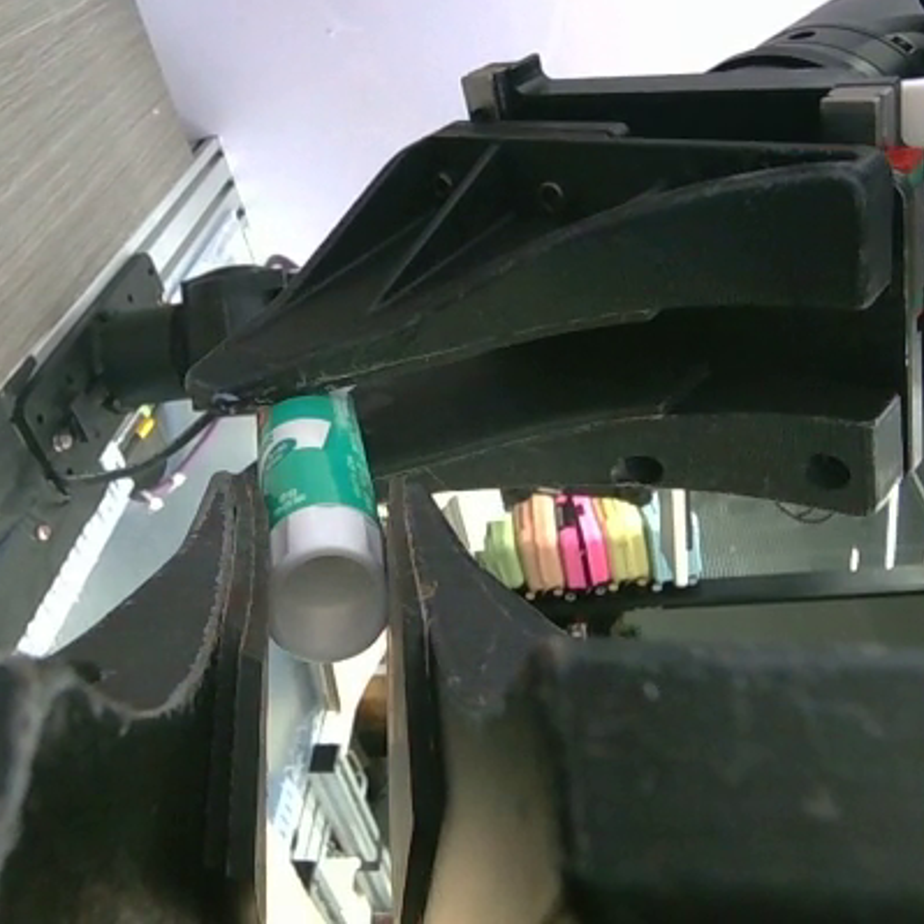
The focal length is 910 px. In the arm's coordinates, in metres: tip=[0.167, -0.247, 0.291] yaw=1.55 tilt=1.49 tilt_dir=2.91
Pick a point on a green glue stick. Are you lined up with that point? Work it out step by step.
Green glue stick: pixel (330, 587)
Going straight down, the gripper lands at: (329, 484)
Offset right in the picture ≈ -0.015 m
Offset up in the picture ≈ -0.020 m
Picture right, in the arm's axes = (cos(yaw), sin(yaw)) = (cos(1.55), sin(1.55)) = (0.021, 1.000)
Picture up, in the arm's axes = (-sin(yaw), cos(yaw)) = (-1.000, 0.021)
Move = offset right × picture right + offset up × picture up = -0.015 × (0.021, 1.000) + (-0.020) × (-1.000, 0.021) = (0.020, -0.015) m
Goal = tip + move = (0.167, -0.247) + (0.020, -0.015) = (0.187, -0.262) m
Distance to move = √(0.020² + (-0.015)²) = 0.025 m
Lined up (within 0.02 m)? 0.025 ≥ 0.02, so no
